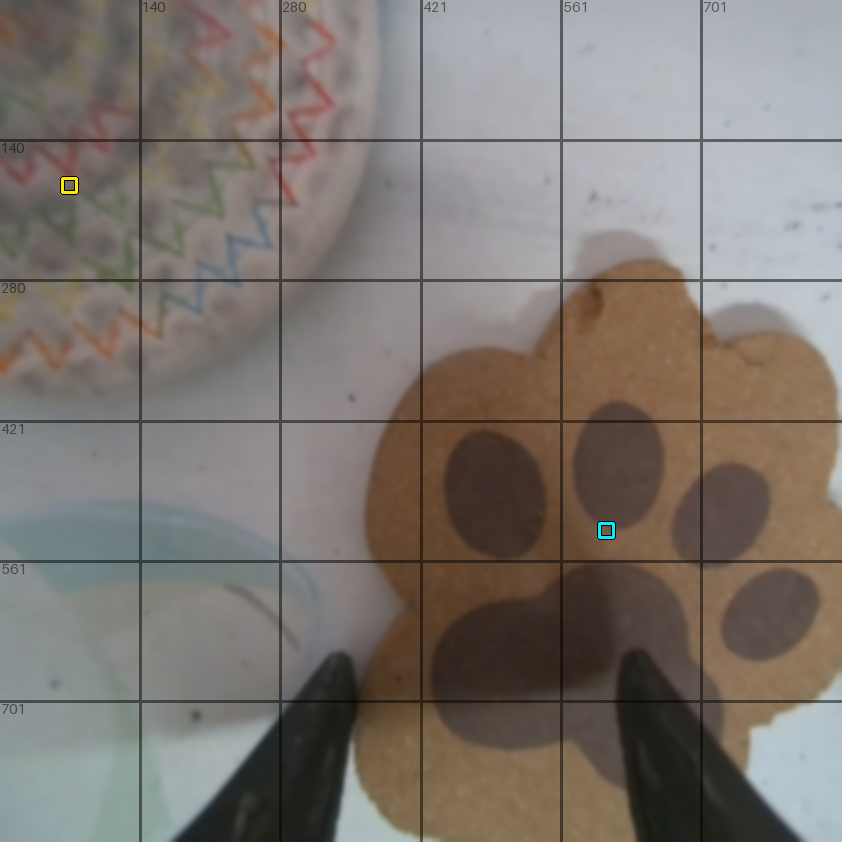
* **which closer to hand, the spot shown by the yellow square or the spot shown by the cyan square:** The spot shown by the cyan square.
